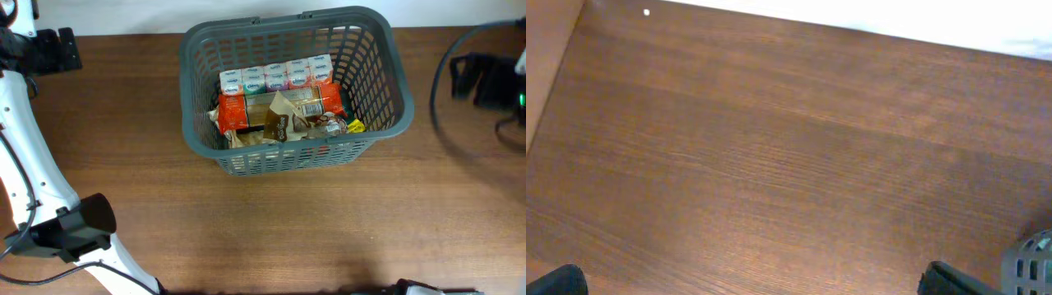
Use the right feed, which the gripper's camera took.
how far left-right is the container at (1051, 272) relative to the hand 28.8 centimetres right
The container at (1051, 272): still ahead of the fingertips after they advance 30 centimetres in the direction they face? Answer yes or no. No
